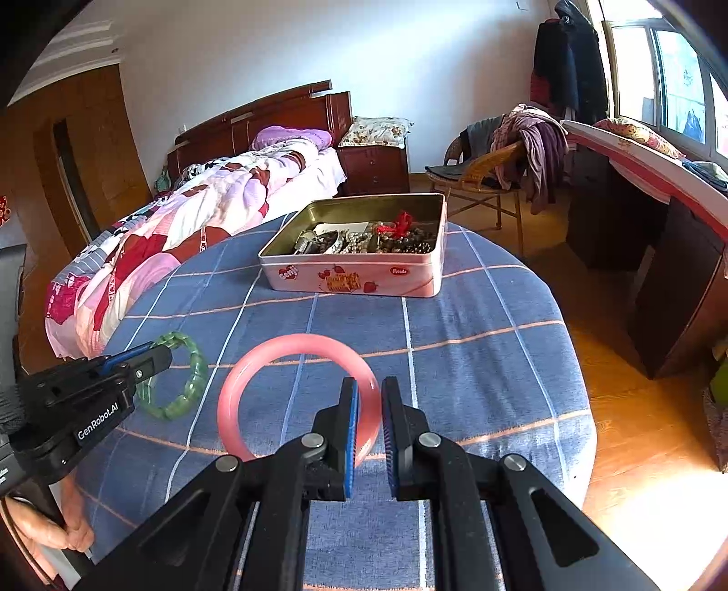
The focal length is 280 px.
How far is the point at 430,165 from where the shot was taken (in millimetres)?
2163

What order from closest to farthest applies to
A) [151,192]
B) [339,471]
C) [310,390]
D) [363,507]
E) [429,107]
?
[339,471]
[363,507]
[310,390]
[429,107]
[151,192]

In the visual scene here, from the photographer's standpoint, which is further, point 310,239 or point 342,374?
point 310,239

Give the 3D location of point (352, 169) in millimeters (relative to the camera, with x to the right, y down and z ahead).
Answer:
(-111, -1110, 1962)

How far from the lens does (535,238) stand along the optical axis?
140.9 centimetres

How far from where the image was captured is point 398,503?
13.3 cm

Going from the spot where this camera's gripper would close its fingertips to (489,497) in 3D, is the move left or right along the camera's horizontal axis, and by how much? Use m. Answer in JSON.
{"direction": "right", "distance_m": 0.032}

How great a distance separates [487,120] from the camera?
112.7 cm

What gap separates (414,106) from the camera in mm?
1826

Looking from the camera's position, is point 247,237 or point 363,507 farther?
point 247,237

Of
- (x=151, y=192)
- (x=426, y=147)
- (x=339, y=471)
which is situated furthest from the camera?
(x=151, y=192)

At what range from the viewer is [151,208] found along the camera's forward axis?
118.3 cm

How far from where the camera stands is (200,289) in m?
0.35

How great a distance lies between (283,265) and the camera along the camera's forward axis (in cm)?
28.8

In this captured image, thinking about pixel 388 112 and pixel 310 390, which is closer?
pixel 310 390

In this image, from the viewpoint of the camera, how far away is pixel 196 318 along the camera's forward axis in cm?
30.7

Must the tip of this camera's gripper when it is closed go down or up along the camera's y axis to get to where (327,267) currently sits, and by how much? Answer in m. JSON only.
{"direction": "up", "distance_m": 0.082}

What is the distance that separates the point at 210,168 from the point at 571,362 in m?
1.98

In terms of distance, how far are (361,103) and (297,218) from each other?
7.241ft

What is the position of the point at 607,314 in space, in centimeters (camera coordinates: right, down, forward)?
(109.8, 0.8, 92.9)

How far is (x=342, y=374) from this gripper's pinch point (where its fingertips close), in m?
0.09

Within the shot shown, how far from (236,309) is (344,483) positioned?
288mm

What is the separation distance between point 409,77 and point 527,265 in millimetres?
1782

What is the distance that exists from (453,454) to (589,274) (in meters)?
1.59

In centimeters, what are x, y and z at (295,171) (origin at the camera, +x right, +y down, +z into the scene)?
(-39.1, -77.0, 134.3)

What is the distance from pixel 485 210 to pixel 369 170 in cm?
92.1

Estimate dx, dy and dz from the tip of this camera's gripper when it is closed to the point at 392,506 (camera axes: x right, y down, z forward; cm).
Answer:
(1.3, 7.4, 0.3)
